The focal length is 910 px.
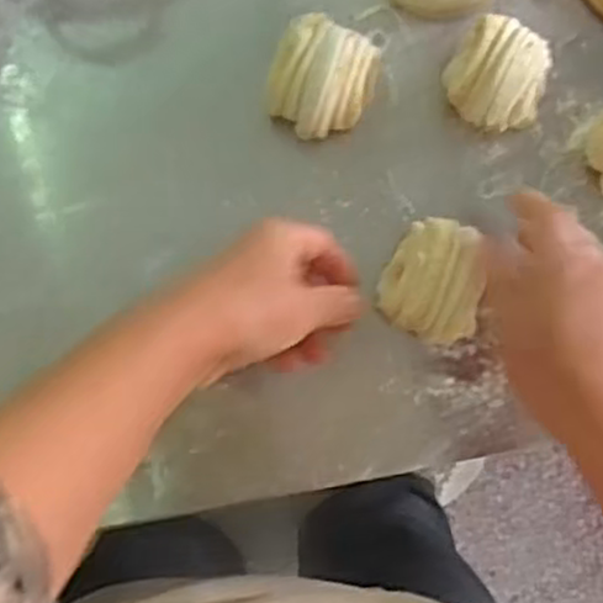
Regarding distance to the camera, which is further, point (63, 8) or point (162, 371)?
point (63, 8)

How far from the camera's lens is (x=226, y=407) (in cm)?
55.5

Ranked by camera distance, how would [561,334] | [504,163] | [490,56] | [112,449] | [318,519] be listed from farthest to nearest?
[318,519]
[504,163]
[490,56]
[561,334]
[112,449]

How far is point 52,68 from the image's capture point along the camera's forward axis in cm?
55.7

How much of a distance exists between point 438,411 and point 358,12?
25.7cm

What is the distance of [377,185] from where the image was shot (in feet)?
1.852

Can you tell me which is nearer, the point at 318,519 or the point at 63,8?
the point at 63,8

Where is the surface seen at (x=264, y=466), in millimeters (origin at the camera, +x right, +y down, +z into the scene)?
(-22, 99, 558)

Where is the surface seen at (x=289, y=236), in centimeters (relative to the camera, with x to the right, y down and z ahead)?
(-0.6, -3.6, 49.3)

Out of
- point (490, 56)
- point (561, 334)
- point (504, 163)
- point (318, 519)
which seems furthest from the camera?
point (318, 519)

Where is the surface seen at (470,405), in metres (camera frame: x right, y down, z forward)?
(0.106, 0.065, 0.568)

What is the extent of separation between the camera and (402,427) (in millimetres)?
564

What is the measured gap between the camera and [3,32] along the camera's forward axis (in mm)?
557

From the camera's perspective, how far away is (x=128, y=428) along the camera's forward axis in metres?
0.394

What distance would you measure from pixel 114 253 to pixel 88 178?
0.048m

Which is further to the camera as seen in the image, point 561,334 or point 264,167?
point 264,167

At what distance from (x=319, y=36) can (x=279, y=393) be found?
21.4 cm

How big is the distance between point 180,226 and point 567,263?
239 millimetres

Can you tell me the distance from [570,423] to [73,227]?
0.314 metres

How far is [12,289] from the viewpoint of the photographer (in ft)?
1.816

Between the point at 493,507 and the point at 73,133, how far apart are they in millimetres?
974

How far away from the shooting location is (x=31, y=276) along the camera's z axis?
0.554m

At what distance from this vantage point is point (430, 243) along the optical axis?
51.8 centimetres
